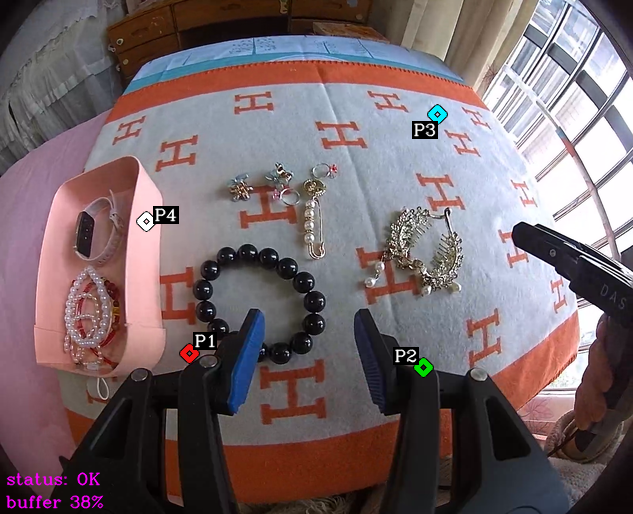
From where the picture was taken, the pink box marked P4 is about one hundred fifty-eight millimetres away.
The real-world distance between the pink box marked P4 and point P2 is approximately one hundred ninety-eight millimetres.
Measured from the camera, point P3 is two hundred seventy-four millimetres away.
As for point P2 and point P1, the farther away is point P1.
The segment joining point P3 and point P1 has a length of four hundred one millimetres.
